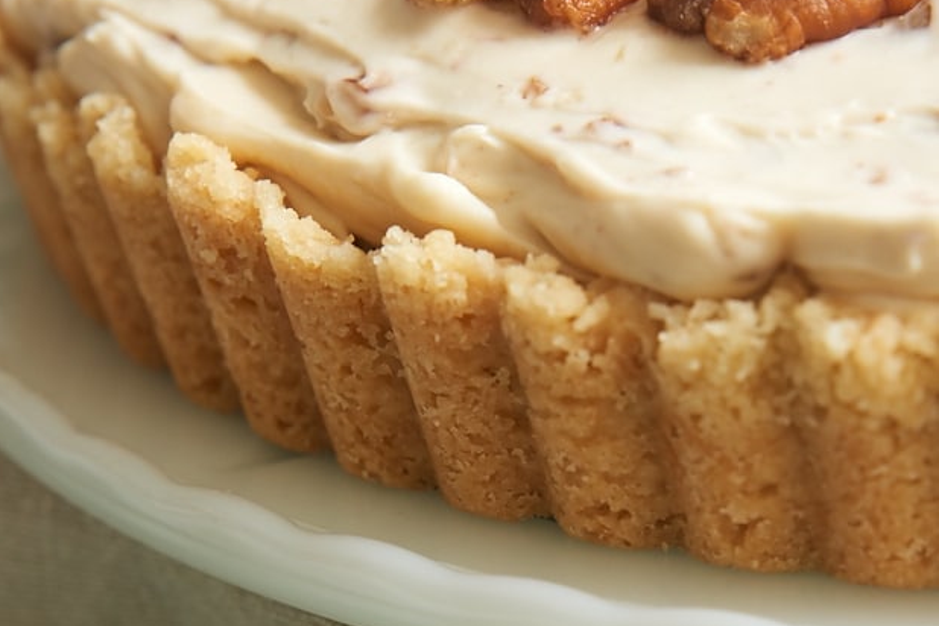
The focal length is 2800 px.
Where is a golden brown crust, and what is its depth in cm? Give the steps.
Pixel: (154, 249)
Edge pixels: (93, 94), (214, 407)
Span in pixels = √((214 − 93)² + (407 − 94)²) = 336 px
Actual span ≈ 2.8 cm
Depth = focal length × actual span / span in pixels = 2800 × 2.8 / 336 = 23.3 cm
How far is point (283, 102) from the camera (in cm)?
22.3
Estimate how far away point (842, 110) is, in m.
0.202
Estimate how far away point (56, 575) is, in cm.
24.3
